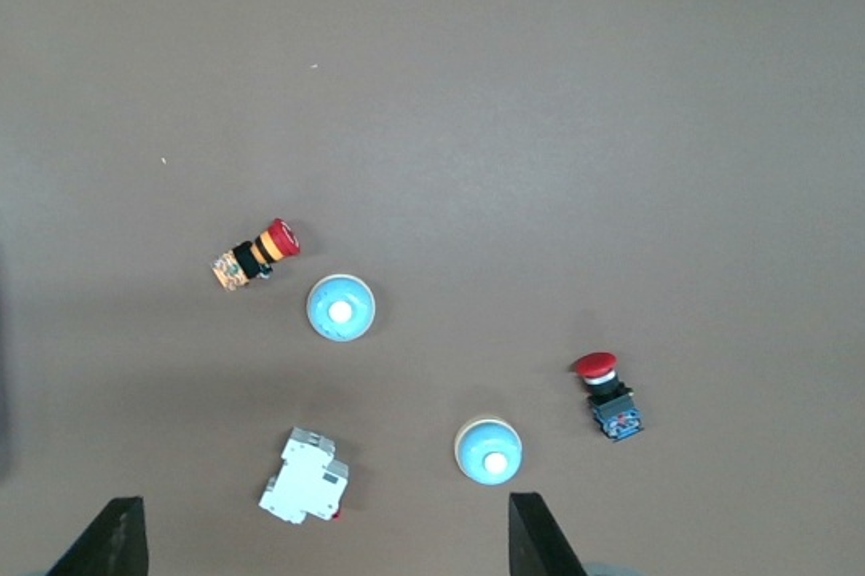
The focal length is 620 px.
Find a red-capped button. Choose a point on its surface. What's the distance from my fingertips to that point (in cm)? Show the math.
Where the fingertips would meet: pixel (327, 506), depth: about 16.4 cm
Red-capped button: pixel (599, 362), depth: about 57.0 cm
Ahead = object depth - fingertip depth = 57.0 - 16.4 = 40.6 cm
Right of the fingertips: about 22.5 cm
Down from the fingertips: about 1.5 cm
Straight-line distance = sqrt(ahead^2 + right^2 + down^2) = sqrt(40.6^2 + 22.5^2 + 1.5^2) = 46.4 cm
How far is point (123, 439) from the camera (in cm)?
60.9
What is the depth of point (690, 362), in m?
0.592
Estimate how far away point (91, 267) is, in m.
0.592
